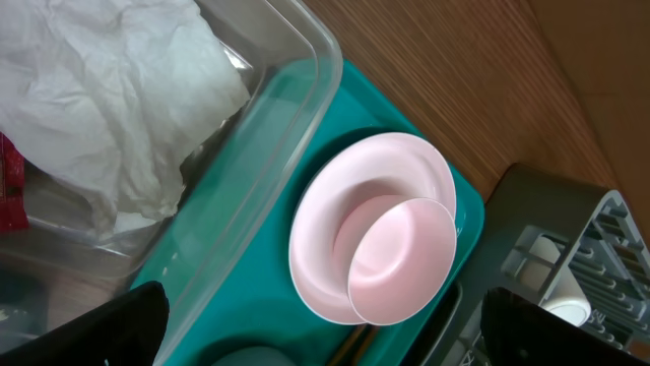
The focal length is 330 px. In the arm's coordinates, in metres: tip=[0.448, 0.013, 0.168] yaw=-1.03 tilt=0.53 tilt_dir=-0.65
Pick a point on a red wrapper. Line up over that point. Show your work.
Red wrapper: at (16, 177)
Spot straight below the gripper: (219, 182)
Error right in the picture ≈ -0.105 m
Error up in the picture ≈ 0.014 m
Picture right, in the arm's axes = (cos(yaw), sin(yaw)) = (cos(-1.03), sin(-1.03)) = (0.515, -0.857)
Picture up, in the arm's axes = (-sin(yaw), cos(yaw)) = (0.857, 0.515)
Move = error right × picture right + error up × picture up = -0.105 × (0.515, -0.857) + 0.014 × (0.857, 0.515) = (-0.042, 0.097) m
Goal = tip + move = (0.448, 0.013) + (-0.042, 0.097) = (0.406, 0.110) m
Distance to move = √((-0.042)² + 0.097²) = 0.106 m
Lined up already (within 0.02 m)? 0.106 ≥ 0.02, so no
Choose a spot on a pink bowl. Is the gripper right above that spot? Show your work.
Pink bowl: at (402, 258)
Spot straight below the gripper: (219, 182)
Error right in the picture ≈ 0.179 m
Error up in the picture ≈ -0.106 m
Picture right, in the arm's axes = (cos(yaw), sin(yaw)) = (cos(-1.03), sin(-1.03)) = (0.515, -0.857)
Picture up, in the arm's axes = (-sin(yaw), cos(yaw)) = (0.857, 0.515)
Move = error right × picture right + error up × picture up = 0.179 × (0.515, -0.857) + (-0.106) × (0.857, 0.515) = (0.001, -0.208) m
Goal = tip + move = (0.448, 0.013) + (0.001, -0.208) = (0.449, -0.195) m
Distance to move = √(0.001² + (-0.208)²) = 0.208 m
Lined up (within 0.02 m)? 0.208 ≥ 0.02, so no
